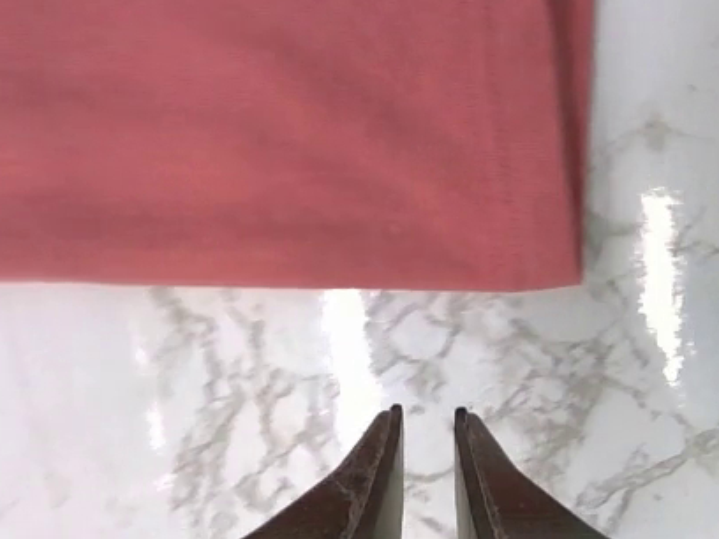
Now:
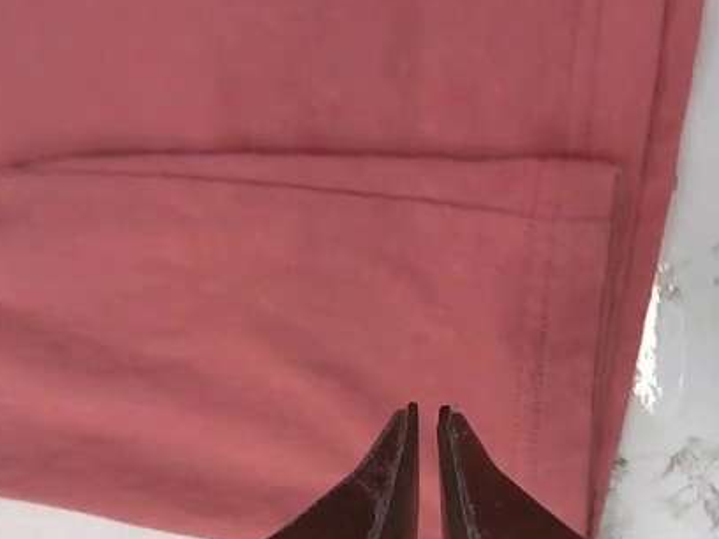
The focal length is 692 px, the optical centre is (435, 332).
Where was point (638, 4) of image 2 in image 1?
out of view
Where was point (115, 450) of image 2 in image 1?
out of view
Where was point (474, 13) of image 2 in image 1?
out of view
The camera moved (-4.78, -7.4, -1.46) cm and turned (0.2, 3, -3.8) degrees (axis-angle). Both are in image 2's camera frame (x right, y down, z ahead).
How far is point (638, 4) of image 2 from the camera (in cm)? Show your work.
In image 1: out of view, so can't triangulate
Estimated depth ≈ 16.8 cm
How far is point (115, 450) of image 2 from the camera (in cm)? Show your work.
In image 1: out of view, so can't triangulate
Estimated depth ≈ 21.8 cm
